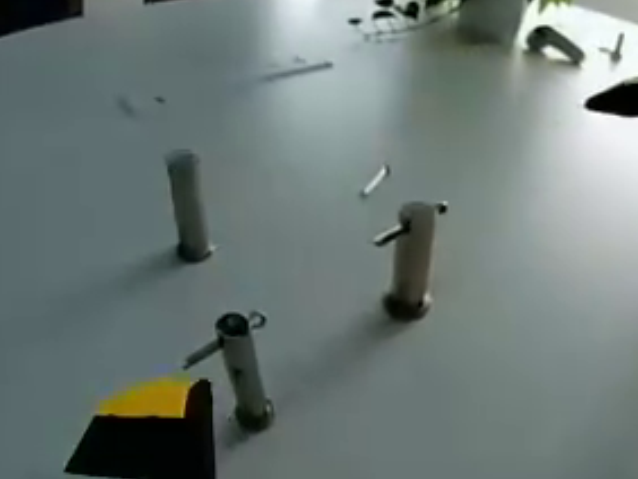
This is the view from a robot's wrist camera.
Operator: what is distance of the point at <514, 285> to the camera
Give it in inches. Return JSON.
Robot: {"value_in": 11.3}
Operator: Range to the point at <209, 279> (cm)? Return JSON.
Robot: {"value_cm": 29.0}
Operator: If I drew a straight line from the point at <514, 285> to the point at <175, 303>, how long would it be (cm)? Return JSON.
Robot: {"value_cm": 20.9}
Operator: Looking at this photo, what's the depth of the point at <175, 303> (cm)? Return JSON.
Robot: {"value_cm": 27.3}
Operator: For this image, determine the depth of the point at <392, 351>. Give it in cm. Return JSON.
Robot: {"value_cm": 24.9}
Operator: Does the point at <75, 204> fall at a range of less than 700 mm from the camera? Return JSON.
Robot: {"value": true}
